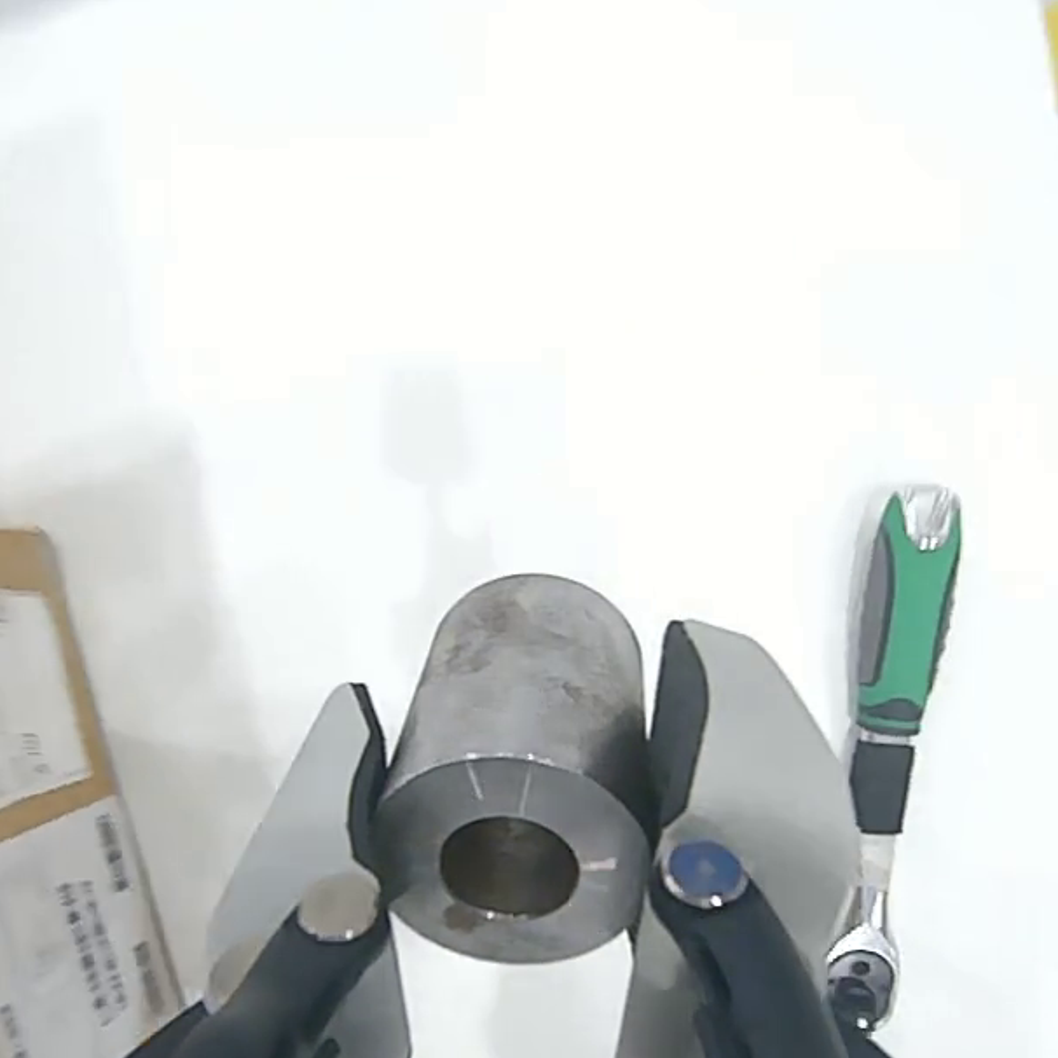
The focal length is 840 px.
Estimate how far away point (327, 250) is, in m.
0.31
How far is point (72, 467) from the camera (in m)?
0.33
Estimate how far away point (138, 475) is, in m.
0.33
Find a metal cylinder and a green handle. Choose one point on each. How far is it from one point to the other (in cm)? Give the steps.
Metal cylinder: pixel (519, 791), depth: about 10.0 cm
Green handle: pixel (922, 529), depth: about 28.2 cm
Gap across the image: about 14.2 cm
Depth gap = 28.2 - 10.0 = 18.2 cm
Distance = sqrt(gap across the image^2 + depth gap^2) = sqrt(14.2^2 + 18.2^2) = 23.1 cm
